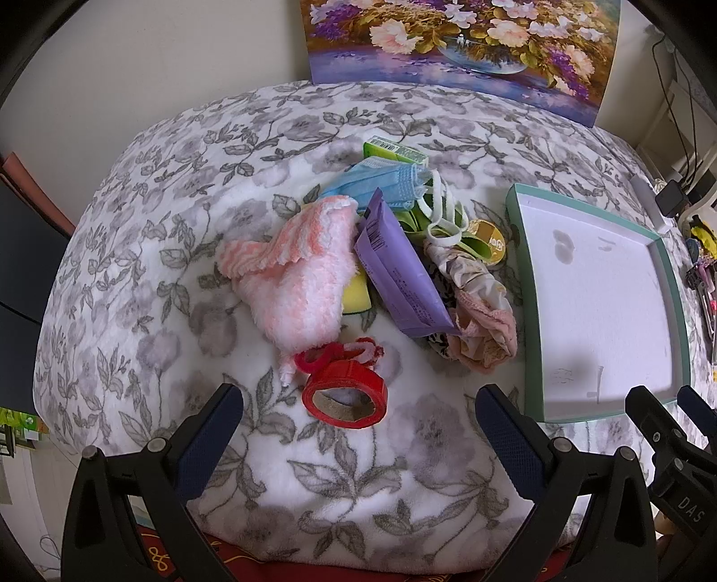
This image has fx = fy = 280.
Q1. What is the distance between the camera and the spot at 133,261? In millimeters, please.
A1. about 273 mm

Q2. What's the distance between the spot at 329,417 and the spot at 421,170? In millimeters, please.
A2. about 191 mm

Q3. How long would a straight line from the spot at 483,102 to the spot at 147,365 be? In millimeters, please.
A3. about 620 mm

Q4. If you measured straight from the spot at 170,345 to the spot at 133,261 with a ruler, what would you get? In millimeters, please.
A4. about 154 mm

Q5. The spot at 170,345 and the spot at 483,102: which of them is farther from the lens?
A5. the spot at 483,102

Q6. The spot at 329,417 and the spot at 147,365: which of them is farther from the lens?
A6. the spot at 147,365

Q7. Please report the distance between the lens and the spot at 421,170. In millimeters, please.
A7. about 176 mm

